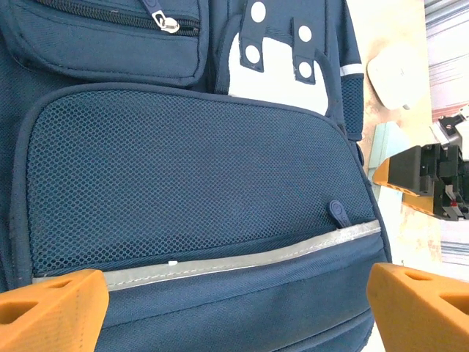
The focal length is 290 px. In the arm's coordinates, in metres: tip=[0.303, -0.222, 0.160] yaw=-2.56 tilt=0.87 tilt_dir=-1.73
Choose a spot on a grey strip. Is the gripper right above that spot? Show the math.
Grey strip: pixel (137, 276)
Where the gripper would land: (183, 266)
Offset right in the picture ≈ -0.018 m
Offset up in the picture ≈ -0.002 m
Picture right, in the arm's axes = (cos(yaw), sin(yaw)) = (cos(-2.56), sin(-2.56)) = (-0.836, -0.549)
Picture up, in the arm's axes = (-sin(yaw), cos(yaw)) = (0.549, -0.836)
Move = offset right × picture right + offset up × picture up = -0.018 × (-0.836, -0.549) + (-0.002) × (0.549, -0.836) = (0.014, 0.012) m
Target = tip + move = (0.303, -0.222) + (0.014, 0.012) = (0.317, -0.210) m
Length of the move = √(0.014² + 0.012²) = 0.018 m
Lined up (within 0.02 m)? 0.018 < 0.02, so yes
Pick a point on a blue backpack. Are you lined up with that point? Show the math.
Blue backpack: pixel (181, 159)
Where the gripper would land: (183, 266)
Offset right in the picture ≈ 0.006 m
Offset up in the picture ≈ 0.050 m
Picture right, in the arm's axes = (cos(yaw), sin(yaw)) = (cos(-2.56), sin(-2.56)) = (-0.836, -0.549)
Picture up, in the arm's axes = (-sin(yaw), cos(yaw)) = (0.549, -0.836)
Move = offset right × picture right + offset up × picture up = 0.006 × (-0.836, -0.549) + 0.050 × (0.549, -0.836) = (0.022, -0.045) m
Target = tip + move = (0.303, -0.222) + (0.022, -0.045) = (0.325, -0.267) m
Length of the move = √(0.022² + (-0.045)²) = 0.050 m
Lined up (within 0.02 m)? 0.050 ≥ 0.02, so no
